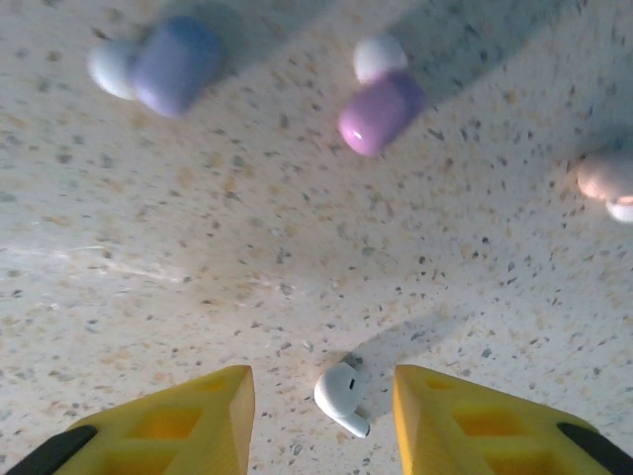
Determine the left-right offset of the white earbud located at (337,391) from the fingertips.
right 0.5 cm
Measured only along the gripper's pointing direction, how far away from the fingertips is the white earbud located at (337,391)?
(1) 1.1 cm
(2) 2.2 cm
(2)
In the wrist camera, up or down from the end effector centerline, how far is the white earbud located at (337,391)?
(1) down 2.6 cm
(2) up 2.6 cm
(1)
